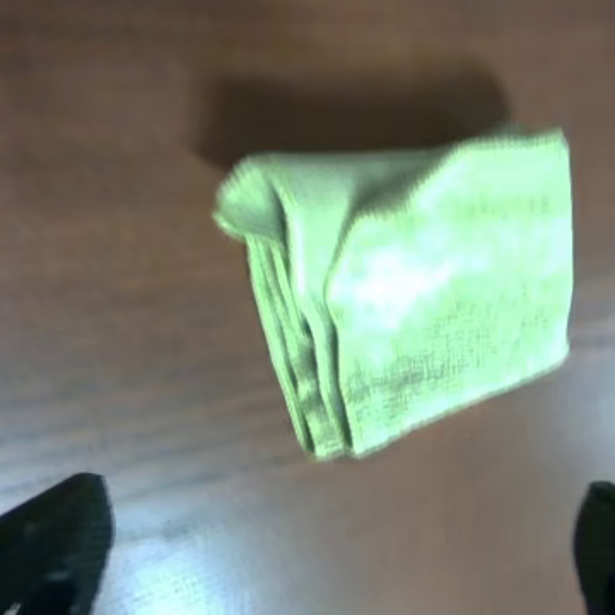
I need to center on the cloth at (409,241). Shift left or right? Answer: Right, that's it.
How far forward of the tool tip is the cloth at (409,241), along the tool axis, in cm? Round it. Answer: That'd be 13 cm.
